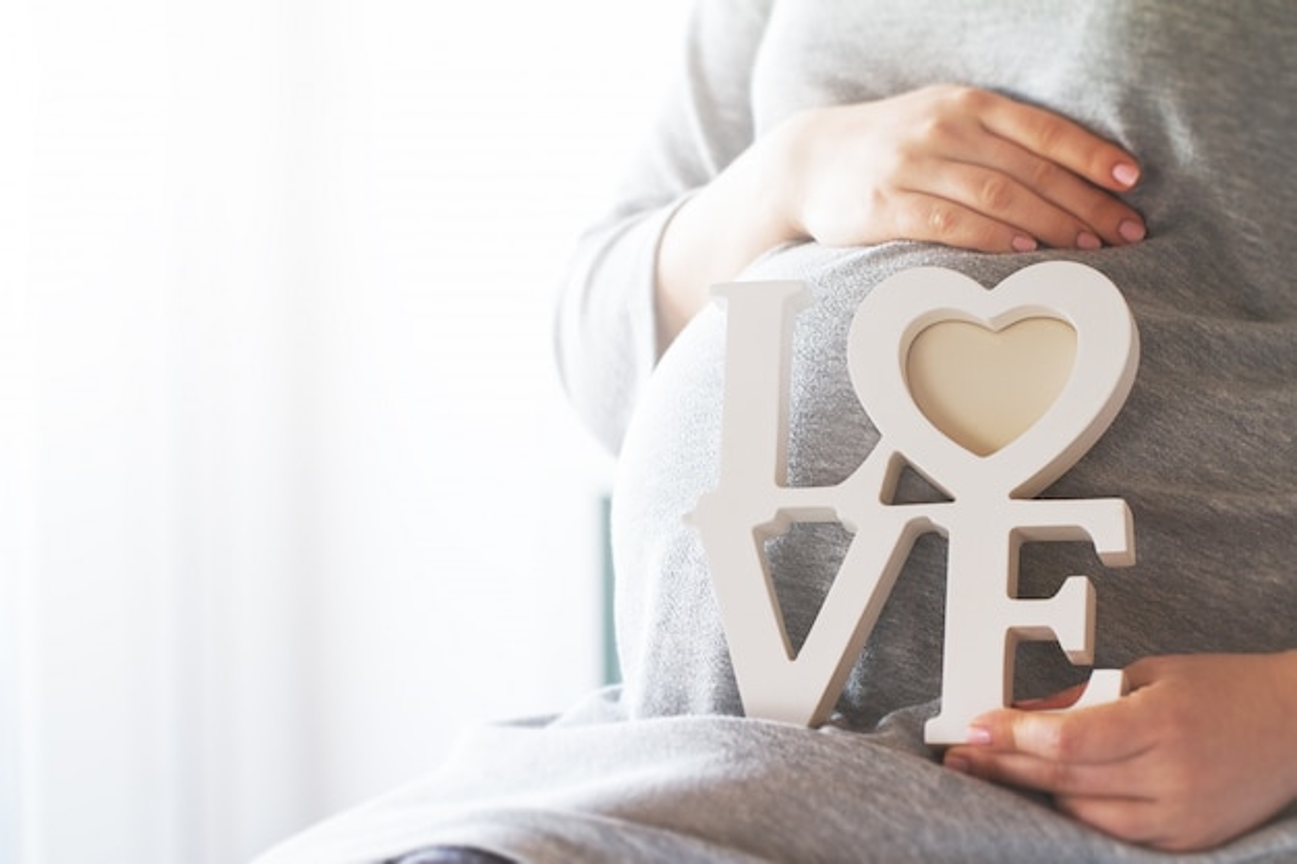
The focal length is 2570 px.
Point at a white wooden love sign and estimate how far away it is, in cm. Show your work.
Pixel: (943, 440)
Edges: (748, 713), (1084, 266)
Apparent span = √((1084 - 748)² + (713 - 266)²) = 559 px
Physical span ≈ 20.5 cm
Depth = focal length × physical span / apparent span = 2570 × 20.5 / 559 = 94.2 cm
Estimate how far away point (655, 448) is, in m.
1.028
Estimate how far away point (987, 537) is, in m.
0.923
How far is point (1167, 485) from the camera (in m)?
0.948
